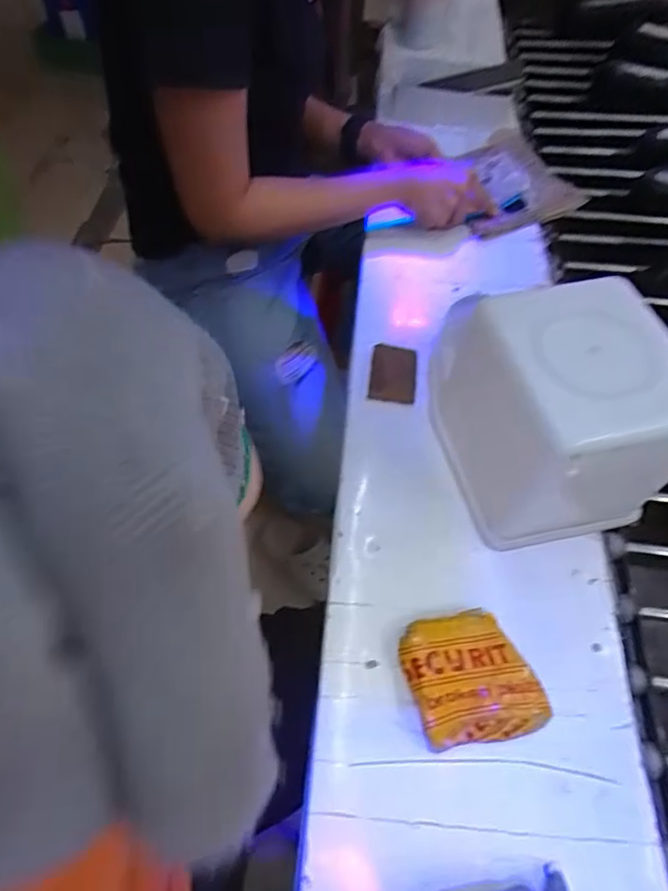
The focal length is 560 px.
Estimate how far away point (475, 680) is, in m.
0.411
